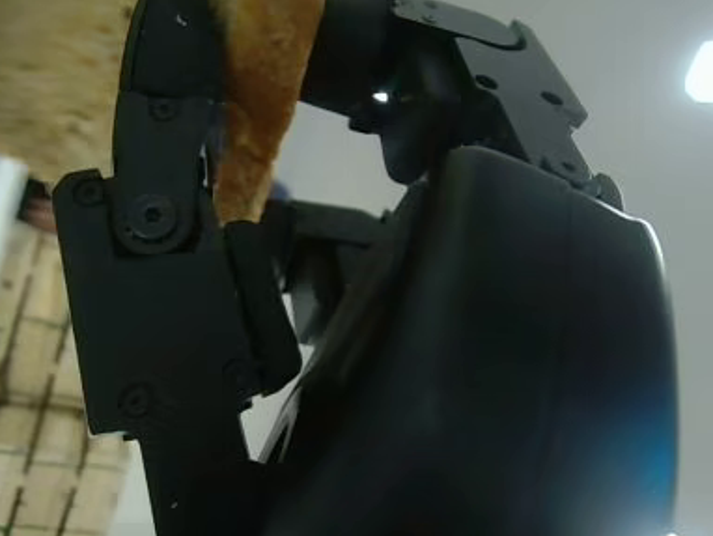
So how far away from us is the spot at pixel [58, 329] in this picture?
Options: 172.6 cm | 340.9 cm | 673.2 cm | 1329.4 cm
340.9 cm
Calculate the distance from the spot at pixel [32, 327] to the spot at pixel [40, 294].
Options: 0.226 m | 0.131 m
0.226 m
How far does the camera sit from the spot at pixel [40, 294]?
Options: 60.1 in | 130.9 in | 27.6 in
130.9 in
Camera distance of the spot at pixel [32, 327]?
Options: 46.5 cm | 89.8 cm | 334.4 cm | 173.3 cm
334.4 cm
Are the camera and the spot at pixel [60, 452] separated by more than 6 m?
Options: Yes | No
No
